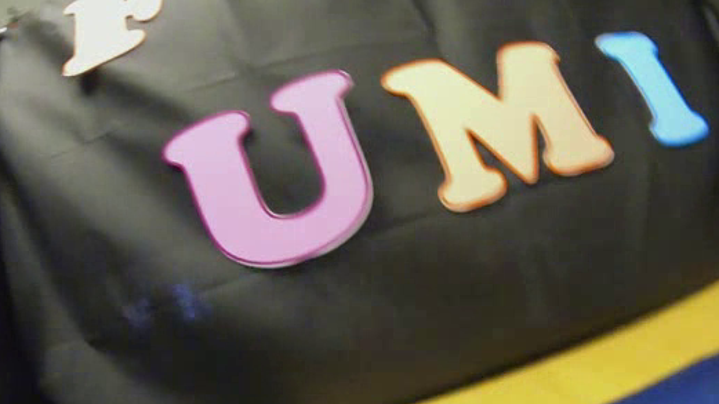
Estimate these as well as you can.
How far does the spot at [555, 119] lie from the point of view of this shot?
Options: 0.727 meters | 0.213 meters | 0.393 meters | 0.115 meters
0.727 meters
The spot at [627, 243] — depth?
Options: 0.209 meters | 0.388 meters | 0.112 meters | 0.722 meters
0.722 meters
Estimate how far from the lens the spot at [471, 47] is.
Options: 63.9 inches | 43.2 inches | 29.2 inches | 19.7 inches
29.2 inches
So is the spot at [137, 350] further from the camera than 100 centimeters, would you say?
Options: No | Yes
No
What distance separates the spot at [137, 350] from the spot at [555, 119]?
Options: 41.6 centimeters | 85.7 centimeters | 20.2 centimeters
85.7 centimeters
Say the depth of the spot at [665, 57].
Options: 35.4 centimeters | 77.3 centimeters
77.3 centimeters
